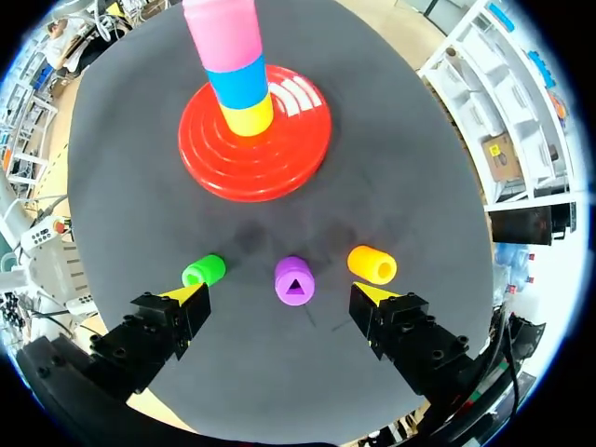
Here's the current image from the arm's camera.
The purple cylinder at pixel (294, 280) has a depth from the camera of 151 mm.
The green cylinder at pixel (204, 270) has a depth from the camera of 154 mm.
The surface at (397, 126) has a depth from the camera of 206 mm.
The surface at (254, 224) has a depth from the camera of 200 mm.
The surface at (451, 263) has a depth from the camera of 197 mm.
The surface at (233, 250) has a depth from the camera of 198 mm.
